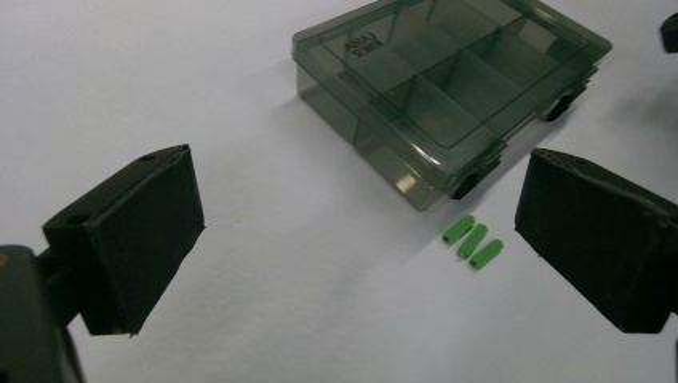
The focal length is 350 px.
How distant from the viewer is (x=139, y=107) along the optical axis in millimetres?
230

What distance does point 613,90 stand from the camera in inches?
11.98

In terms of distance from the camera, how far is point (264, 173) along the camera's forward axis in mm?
215

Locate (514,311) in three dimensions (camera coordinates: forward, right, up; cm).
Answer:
(18.8, 9.5, -6.6)

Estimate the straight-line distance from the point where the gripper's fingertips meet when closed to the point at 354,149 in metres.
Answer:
0.129

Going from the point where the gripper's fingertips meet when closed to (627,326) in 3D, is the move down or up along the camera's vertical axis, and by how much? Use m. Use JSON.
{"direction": "down", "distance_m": 0.031}

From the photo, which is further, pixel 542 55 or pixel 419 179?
pixel 542 55

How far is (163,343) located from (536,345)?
0.608ft

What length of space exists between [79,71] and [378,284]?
0.817 ft

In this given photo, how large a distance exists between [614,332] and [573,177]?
6.73 inches

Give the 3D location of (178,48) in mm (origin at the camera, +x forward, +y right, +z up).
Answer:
(265, -123, 110)

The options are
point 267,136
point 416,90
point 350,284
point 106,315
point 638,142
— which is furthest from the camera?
point 638,142

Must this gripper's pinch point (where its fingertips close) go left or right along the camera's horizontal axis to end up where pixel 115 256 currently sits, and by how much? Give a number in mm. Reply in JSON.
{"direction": "left", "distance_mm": 46}

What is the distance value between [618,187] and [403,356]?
0.434 ft

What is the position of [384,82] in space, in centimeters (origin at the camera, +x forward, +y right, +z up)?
(20.9, 2.7, 6.6)

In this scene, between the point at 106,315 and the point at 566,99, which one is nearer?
the point at 106,315

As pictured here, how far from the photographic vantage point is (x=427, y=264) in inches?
7.73

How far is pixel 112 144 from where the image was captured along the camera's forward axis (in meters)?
0.212

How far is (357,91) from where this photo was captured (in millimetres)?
200

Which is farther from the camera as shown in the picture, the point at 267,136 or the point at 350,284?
the point at 267,136

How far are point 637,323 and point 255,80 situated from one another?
24.9 cm

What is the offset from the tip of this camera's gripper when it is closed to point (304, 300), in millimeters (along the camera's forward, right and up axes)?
(70, -22, -61)

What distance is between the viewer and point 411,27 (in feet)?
0.830

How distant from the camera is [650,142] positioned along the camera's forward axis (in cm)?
27.4

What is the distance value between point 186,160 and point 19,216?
0.528 feet

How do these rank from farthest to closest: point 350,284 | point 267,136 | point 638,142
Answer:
1. point 638,142
2. point 267,136
3. point 350,284

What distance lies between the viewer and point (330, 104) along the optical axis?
22.9 cm
